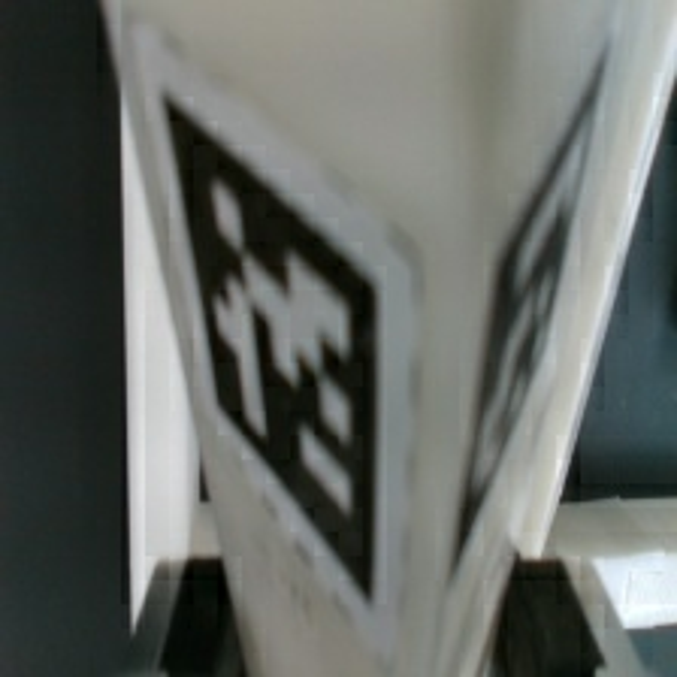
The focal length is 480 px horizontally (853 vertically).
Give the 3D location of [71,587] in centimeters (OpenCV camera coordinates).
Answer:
(-11.9, 6.3, 20.9)

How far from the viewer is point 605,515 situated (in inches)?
8.98

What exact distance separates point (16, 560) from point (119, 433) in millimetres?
58

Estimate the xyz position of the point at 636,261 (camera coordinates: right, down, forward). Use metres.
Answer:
(0.128, -0.018, 0.210)

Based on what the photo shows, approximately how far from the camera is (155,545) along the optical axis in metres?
0.155

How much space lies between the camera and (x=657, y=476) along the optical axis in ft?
0.782

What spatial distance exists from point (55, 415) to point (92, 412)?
0.050 ft

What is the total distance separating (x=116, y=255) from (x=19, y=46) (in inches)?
2.10

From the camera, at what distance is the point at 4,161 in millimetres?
181

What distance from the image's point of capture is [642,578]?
21.1 cm

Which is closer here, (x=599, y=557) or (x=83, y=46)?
(x=83, y=46)

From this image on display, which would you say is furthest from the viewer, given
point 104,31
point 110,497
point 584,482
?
point 584,482

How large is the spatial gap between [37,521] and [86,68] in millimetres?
109

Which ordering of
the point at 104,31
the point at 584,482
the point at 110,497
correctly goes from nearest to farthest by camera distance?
the point at 104,31, the point at 110,497, the point at 584,482

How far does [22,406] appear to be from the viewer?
0.196 m

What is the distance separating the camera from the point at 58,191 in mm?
184

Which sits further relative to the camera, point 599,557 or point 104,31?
point 599,557

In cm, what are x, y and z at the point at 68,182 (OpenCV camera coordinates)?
(-10.6, -3.2, 18.4)

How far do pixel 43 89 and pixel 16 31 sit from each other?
0.046ft

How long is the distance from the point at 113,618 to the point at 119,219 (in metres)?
0.100

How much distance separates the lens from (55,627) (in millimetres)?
211

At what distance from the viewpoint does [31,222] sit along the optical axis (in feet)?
0.609
